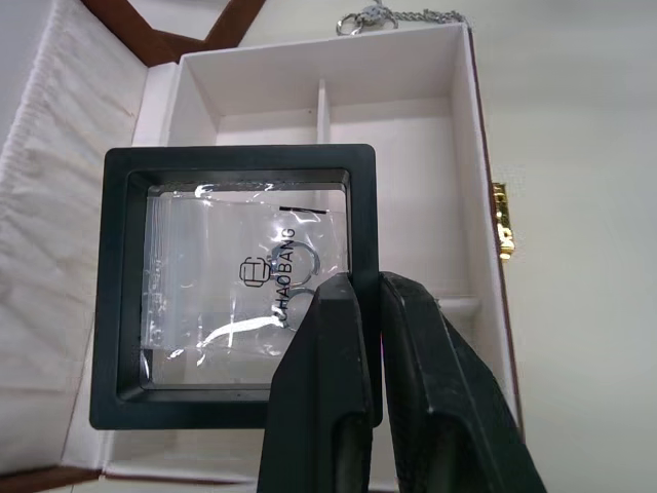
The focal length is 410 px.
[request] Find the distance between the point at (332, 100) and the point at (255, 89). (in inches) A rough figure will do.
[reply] 2
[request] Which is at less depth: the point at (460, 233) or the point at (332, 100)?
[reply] point at (460, 233)
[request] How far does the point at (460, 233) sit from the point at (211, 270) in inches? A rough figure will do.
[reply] 6
